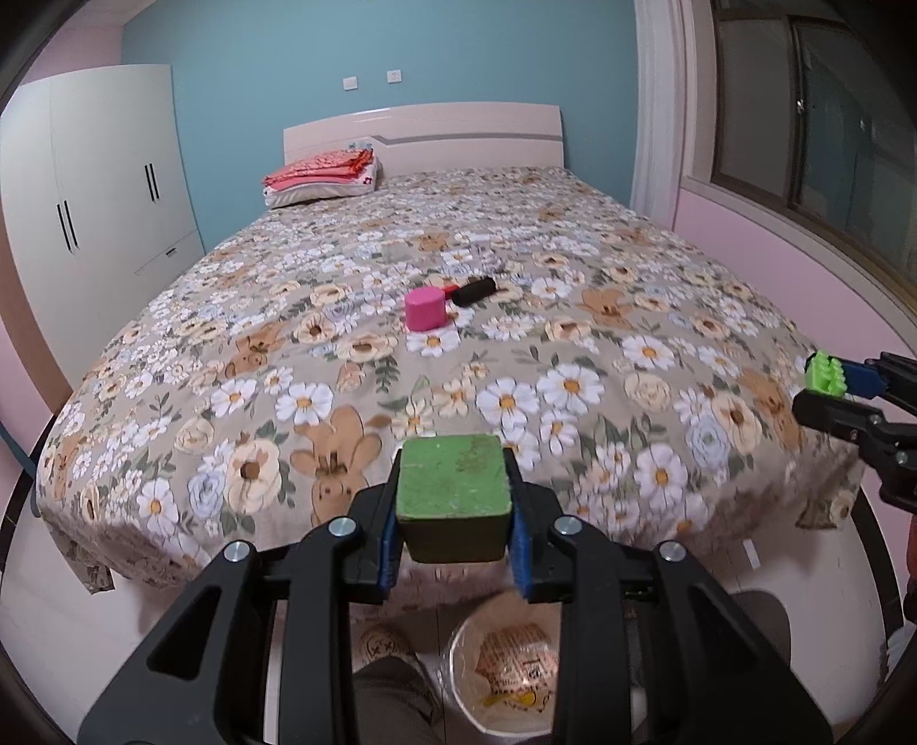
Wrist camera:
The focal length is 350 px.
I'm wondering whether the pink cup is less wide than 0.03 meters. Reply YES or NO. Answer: NO
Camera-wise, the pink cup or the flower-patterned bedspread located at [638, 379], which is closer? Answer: flower-patterned bedspread
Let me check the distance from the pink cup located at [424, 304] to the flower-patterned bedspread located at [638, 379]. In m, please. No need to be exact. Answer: 0.32
